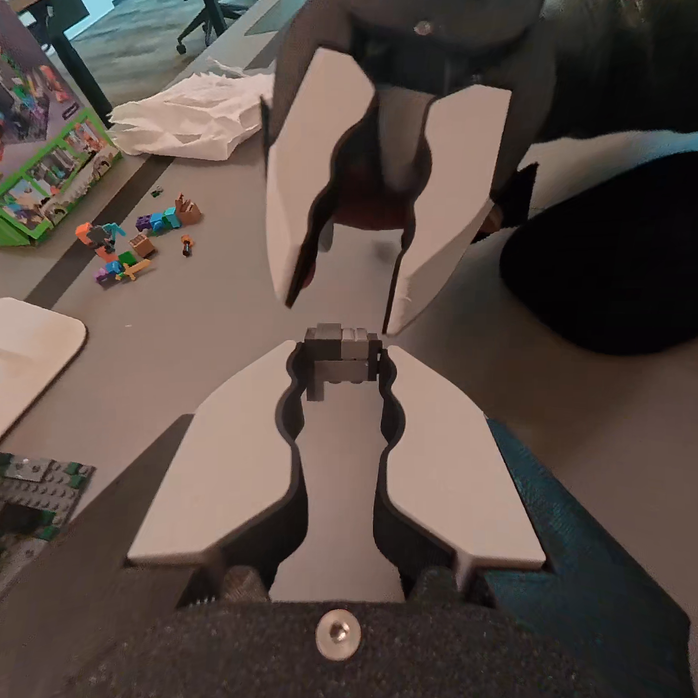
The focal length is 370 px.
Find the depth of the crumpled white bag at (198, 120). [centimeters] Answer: about 47.1 cm
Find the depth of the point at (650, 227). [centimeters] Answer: about 24.8 cm
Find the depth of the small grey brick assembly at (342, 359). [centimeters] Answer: about 13.3 cm
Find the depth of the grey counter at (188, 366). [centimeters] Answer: about 28.6 cm
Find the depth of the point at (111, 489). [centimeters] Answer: about 7.0 cm
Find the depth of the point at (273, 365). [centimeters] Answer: about 11.2 cm
